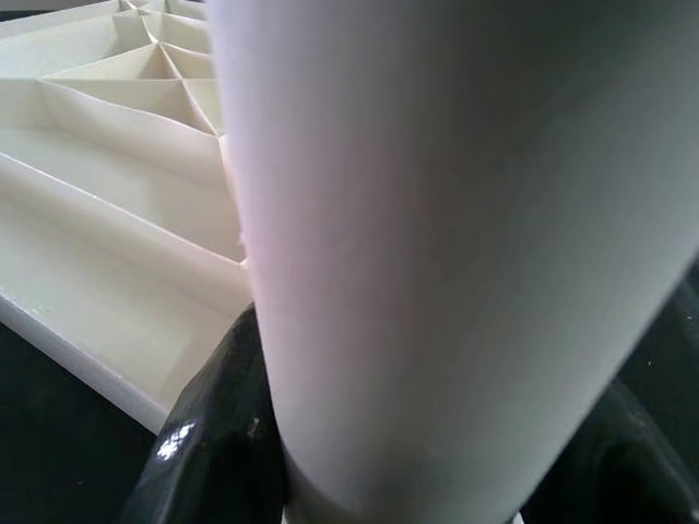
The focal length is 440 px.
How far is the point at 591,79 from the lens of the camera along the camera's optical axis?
0.118 feet

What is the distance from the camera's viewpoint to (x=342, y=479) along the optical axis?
5.6 cm

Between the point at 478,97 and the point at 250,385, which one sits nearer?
the point at 478,97

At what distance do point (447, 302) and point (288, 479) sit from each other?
3.8cm

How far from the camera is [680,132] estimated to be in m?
0.039

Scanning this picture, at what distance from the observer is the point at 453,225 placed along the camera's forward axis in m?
0.042

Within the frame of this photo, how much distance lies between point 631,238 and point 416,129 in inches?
1.03

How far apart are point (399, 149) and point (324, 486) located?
45 millimetres

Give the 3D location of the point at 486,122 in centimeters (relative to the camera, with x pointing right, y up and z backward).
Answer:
(1.2, 1.2, -3.8)

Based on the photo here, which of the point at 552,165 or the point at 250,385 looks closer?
the point at 552,165

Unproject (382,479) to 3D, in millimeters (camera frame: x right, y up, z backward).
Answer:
(4, -28, -54)

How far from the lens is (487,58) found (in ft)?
0.116

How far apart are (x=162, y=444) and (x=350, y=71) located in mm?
51

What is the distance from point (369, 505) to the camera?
5.7 centimetres

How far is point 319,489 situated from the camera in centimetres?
5.9

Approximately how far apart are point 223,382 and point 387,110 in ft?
0.140

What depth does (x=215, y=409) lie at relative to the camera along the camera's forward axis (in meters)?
0.057

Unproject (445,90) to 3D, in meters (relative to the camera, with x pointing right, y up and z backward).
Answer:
(0.008, 0.014, -0.037)

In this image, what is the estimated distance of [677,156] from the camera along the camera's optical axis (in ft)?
0.132

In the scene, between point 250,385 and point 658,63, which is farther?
point 250,385
